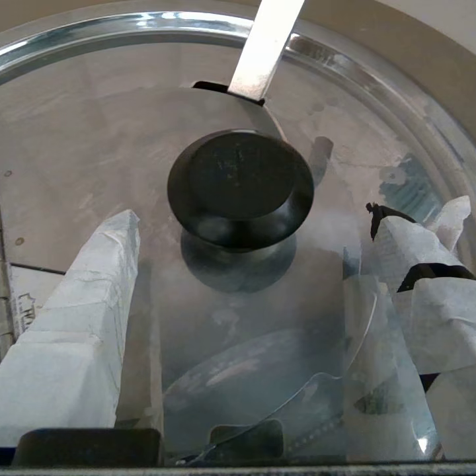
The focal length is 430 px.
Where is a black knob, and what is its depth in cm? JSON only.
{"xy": [239, 179], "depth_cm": 12.4}
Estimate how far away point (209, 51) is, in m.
0.185
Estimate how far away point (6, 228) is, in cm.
14.7
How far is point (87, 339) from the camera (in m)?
0.077
